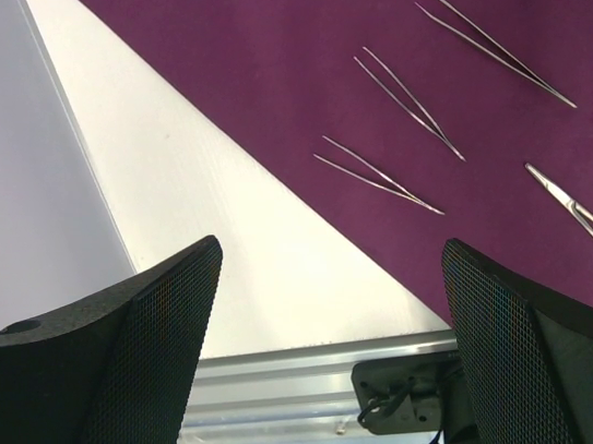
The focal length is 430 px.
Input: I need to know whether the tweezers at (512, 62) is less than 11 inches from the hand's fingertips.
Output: yes
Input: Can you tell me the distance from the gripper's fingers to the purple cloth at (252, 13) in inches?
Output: 7.8
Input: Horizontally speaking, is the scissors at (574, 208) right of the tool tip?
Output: yes
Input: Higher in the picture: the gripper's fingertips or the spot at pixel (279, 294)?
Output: the gripper's fingertips
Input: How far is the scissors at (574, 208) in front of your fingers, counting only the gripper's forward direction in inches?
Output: 3.8
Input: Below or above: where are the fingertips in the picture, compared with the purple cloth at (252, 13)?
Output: below
